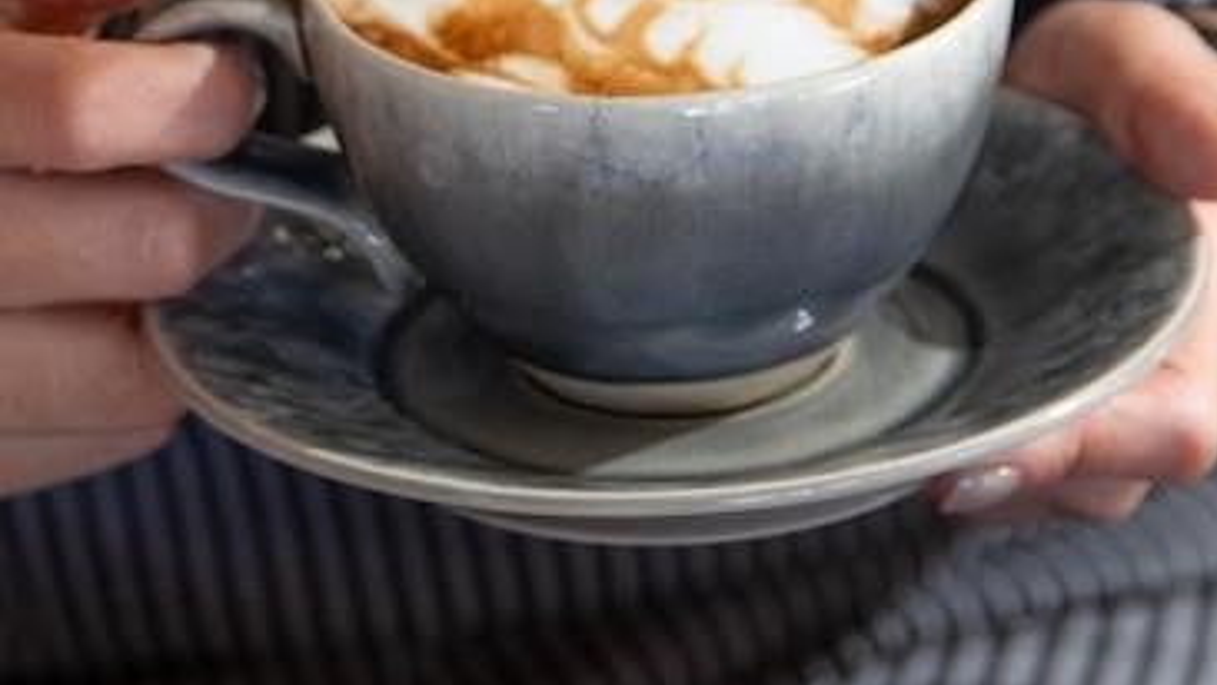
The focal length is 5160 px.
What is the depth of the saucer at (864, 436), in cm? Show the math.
Opposite edges: (198, 416), (1205, 263)
Physical size ≈ 14.6 cm
Size in the image = √((1205 − 198)² + (416 − 263)²) = 1019 px
Distance from the camera = focal length × physical size / size in the image = 5160 × 14.6 / 1019 = 73.9 cm
